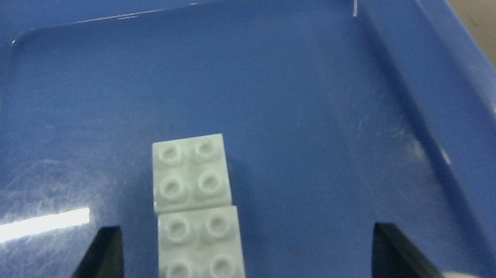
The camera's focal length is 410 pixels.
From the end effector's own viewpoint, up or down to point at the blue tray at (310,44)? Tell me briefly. Shift up.
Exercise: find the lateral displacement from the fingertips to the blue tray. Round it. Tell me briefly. It's 4 centimeters right.
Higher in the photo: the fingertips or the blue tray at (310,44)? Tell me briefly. In the photo, the blue tray at (310,44) appears higher than the fingertips.
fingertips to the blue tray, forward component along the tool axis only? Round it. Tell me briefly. Around 9 centimeters to go.
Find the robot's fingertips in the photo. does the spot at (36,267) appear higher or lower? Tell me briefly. The spot at (36,267) is lower in the photo.
